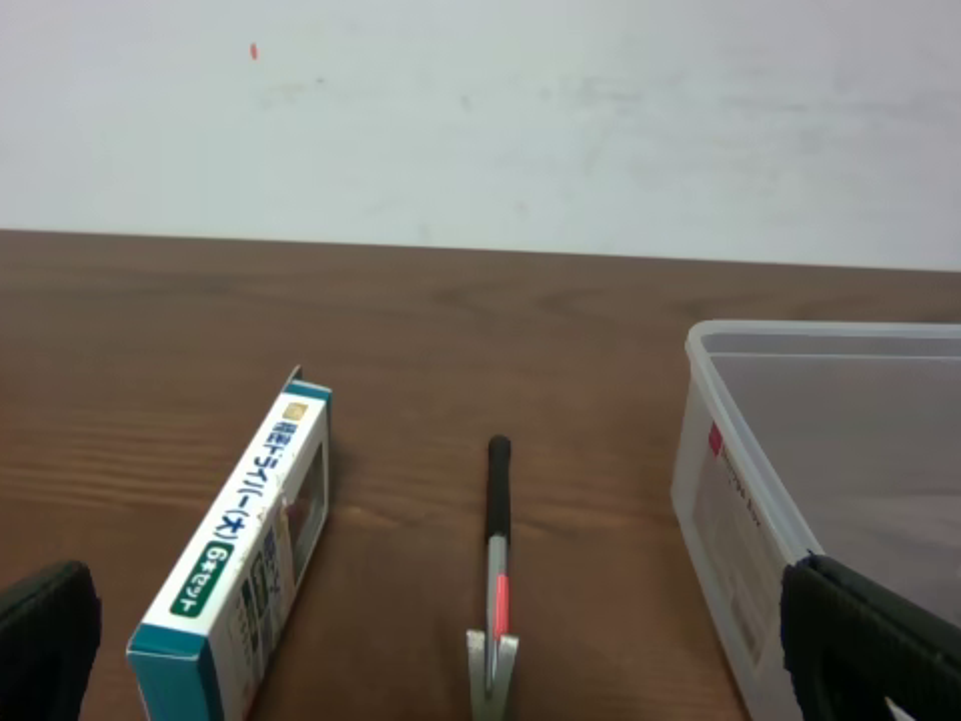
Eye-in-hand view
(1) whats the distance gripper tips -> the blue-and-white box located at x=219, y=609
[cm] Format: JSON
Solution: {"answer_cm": 13.0}
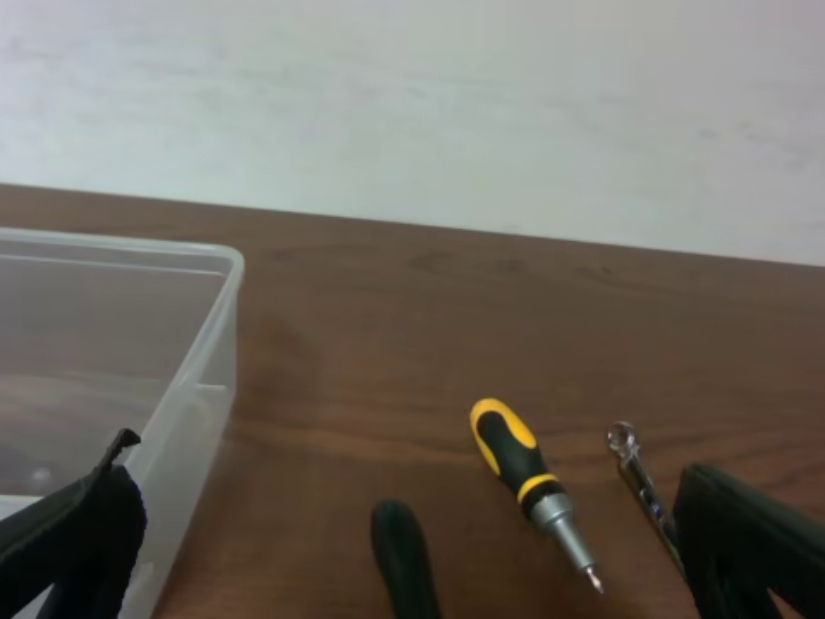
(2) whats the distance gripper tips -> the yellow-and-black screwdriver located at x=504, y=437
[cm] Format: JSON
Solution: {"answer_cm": 22.8}
